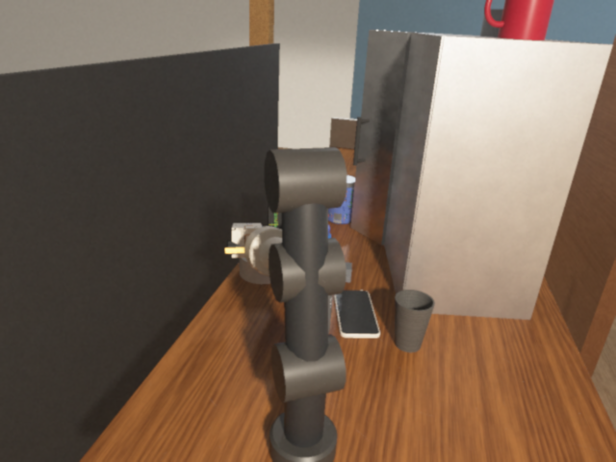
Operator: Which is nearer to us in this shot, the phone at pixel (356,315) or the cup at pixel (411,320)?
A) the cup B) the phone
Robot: A) the cup
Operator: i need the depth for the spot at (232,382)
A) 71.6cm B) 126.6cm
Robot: A) 71.6cm
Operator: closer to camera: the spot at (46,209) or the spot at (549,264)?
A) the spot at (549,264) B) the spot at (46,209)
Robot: B) the spot at (46,209)
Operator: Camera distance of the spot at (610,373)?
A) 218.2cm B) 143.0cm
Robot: A) 218.2cm
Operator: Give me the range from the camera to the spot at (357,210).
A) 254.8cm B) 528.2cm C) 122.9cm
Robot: C) 122.9cm
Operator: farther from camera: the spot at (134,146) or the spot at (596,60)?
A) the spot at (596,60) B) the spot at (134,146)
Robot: B) the spot at (134,146)
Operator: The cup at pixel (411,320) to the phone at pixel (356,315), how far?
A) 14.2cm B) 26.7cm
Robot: A) 14.2cm
